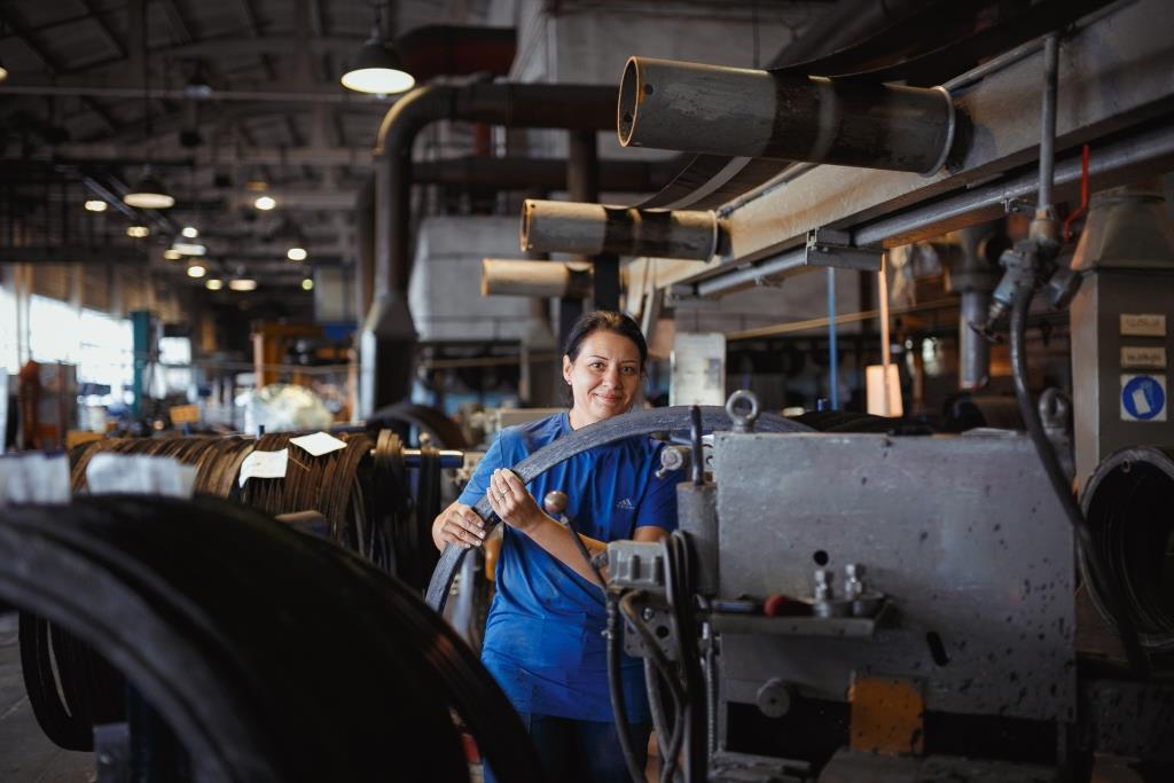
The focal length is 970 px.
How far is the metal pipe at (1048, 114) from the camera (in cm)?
147.3
